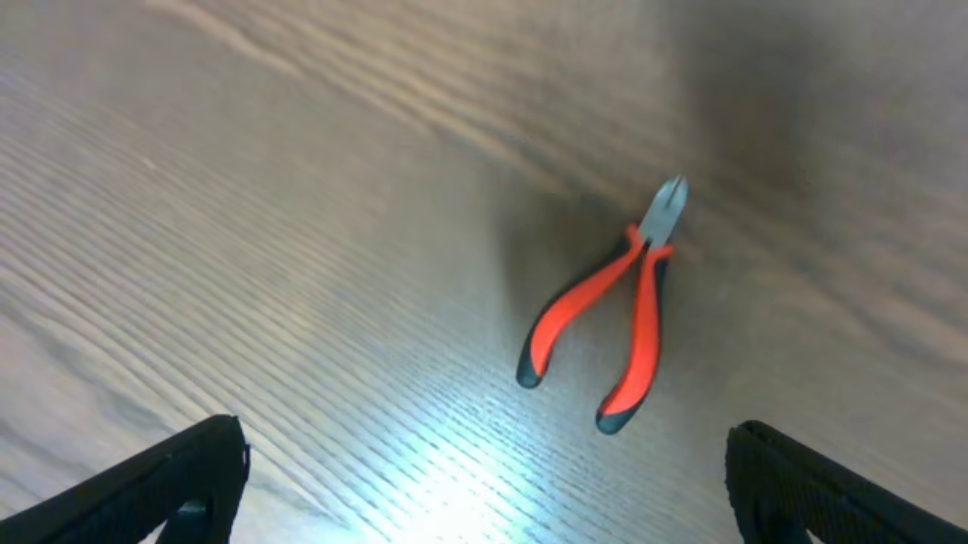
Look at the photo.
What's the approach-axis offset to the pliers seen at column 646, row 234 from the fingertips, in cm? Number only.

12.3

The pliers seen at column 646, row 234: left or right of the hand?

right

